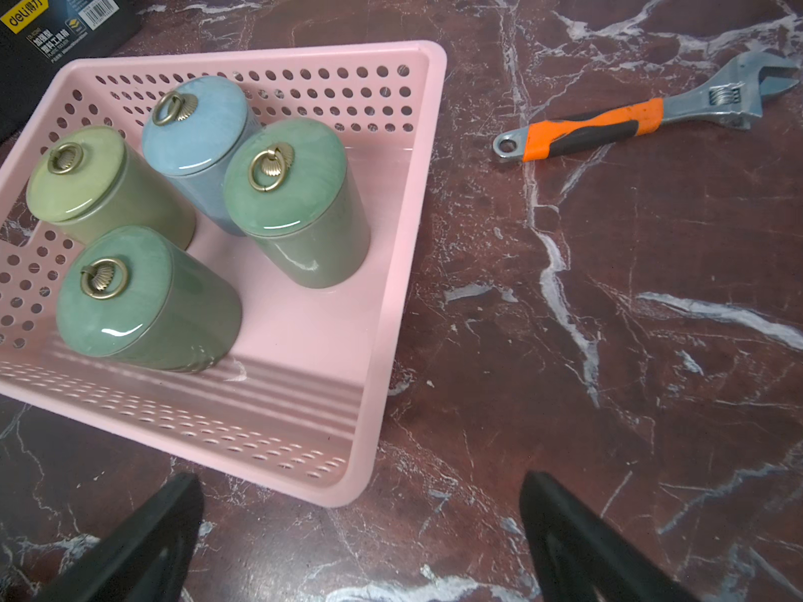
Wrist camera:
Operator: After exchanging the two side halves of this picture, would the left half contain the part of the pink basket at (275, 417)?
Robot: no
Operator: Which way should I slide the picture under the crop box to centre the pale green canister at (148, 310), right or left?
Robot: right
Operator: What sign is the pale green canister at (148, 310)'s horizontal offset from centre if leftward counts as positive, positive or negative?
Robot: positive
